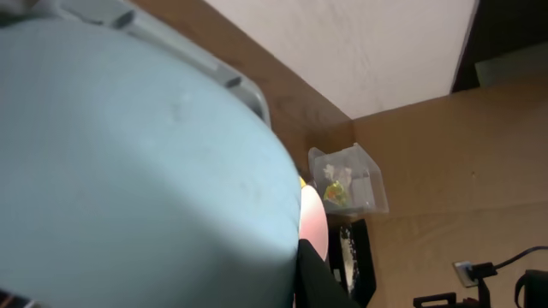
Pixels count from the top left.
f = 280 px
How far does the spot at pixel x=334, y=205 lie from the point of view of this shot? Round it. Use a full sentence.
From where the picture was taken, the spot at pixel x=334, y=205 is about 24in away.
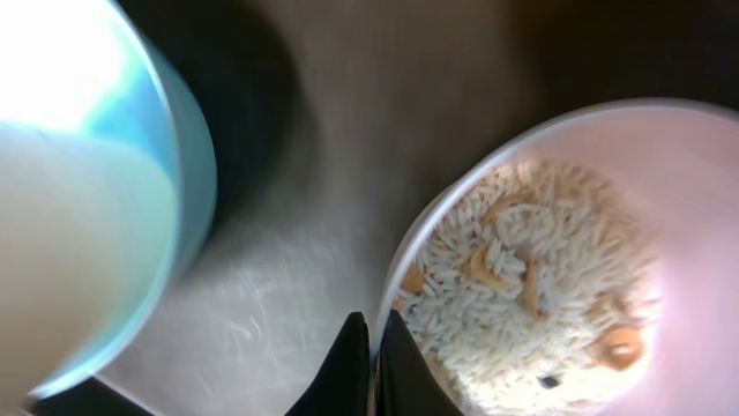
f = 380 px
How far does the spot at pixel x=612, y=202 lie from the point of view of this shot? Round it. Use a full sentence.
From where the picture was taken, the spot at pixel x=612, y=202 is about 4in away.
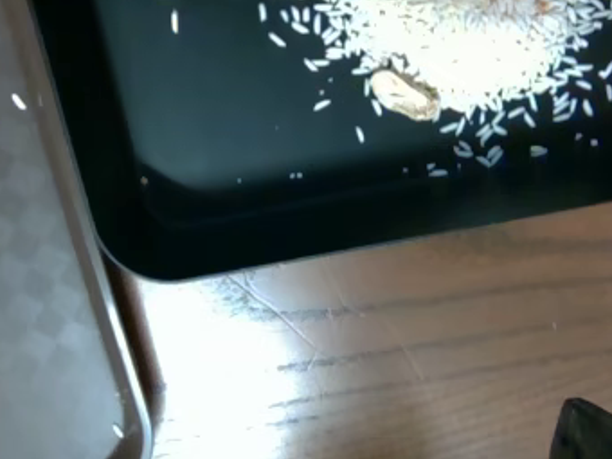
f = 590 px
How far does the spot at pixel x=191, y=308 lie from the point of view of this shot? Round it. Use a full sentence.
From where the picture was taken, the spot at pixel x=191, y=308 is about 10in away.
